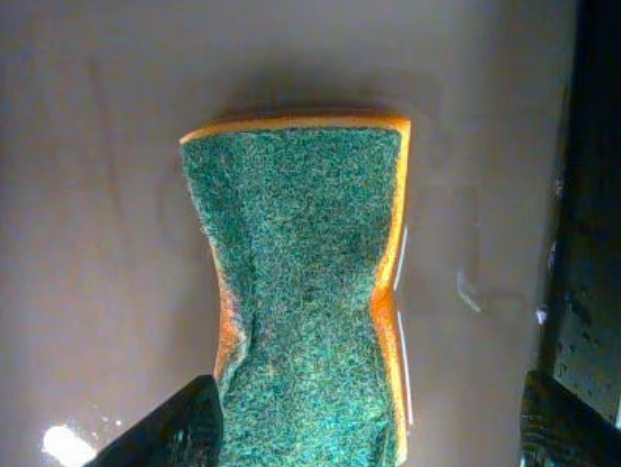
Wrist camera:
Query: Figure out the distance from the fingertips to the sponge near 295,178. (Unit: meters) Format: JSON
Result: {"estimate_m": 0.053}
